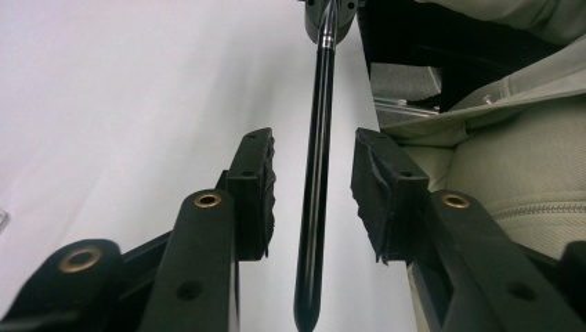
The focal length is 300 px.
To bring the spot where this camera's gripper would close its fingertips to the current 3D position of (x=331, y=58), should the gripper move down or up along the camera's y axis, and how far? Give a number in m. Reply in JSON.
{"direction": "up", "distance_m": 0.041}

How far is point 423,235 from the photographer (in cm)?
7.9

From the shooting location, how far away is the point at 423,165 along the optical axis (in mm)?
338

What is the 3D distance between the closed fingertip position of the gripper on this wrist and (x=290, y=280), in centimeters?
11.0

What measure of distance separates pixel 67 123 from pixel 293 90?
0.680 feet

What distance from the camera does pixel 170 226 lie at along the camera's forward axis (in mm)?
202

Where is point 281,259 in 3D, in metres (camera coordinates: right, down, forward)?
(-0.008, 0.061, 0.196)

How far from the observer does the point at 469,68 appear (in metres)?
0.414

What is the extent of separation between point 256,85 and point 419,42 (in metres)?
0.275

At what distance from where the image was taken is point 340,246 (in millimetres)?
206

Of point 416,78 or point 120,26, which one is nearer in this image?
point 120,26

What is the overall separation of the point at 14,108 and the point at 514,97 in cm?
43.8

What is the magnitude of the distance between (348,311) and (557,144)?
7.67 inches

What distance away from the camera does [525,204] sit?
0.207 metres

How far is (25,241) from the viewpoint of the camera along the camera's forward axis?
185 millimetres

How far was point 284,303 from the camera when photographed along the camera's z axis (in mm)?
178

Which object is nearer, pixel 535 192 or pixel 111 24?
pixel 535 192

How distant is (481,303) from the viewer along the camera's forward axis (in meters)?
0.051

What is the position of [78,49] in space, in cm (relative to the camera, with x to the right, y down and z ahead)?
(-23.4, -12.7, 32.4)

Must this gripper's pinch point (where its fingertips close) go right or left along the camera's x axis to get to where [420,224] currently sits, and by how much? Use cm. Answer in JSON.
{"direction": "right", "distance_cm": 3.0}

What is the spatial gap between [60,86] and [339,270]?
0.302 metres

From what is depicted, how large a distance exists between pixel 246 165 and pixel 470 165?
0.858 ft

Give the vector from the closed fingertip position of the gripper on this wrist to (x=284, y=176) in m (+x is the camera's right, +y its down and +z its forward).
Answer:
(-0.012, 0.013, 0.133)

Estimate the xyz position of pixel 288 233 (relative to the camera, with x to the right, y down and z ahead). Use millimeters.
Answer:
(-3, 46, 209)

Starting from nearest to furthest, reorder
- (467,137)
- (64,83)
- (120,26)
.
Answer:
1. (64,83)
2. (467,137)
3. (120,26)

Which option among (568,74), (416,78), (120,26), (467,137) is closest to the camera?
(568,74)

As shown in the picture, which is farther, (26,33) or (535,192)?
(26,33)
